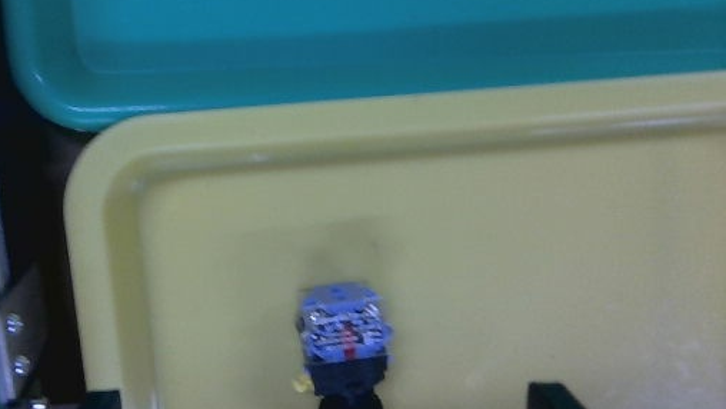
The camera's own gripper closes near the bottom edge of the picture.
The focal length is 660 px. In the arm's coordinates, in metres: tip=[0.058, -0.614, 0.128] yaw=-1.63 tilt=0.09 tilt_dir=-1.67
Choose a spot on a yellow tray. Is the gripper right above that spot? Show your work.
Yellow tray: pixel (533, 229)
Going straight down, the gripper lands at: (274, 267)
Gap right in the picture ≈ 0.116 m
Gap up in the picture ≈ 0.014 m
Picture right, in the arm's axes = (cos(yaw), sin(yaw)) = (cos(-1.63), sin(-1.63)) = (-0.059, -0.998)
Picture up, in the arm's axes = (-sin(yaw), cos(yaw)) = (0.998, -0.059)
Move = gap right × picture right + gap up × picture up = 0.116 × (-0.059, -0.998) + 0.014 × (0.998, -0.059) = (0.007, -0.117) m
Target = tip + move = (0.058, -0.614) + (0.007, -0.117) = (0.065, -0.731) m
Length of the move = √(0.007² + (-0.117)²) = 0.117 m
Lined up (within 0.02 m)? 0.117 ≥ 0.02, so no
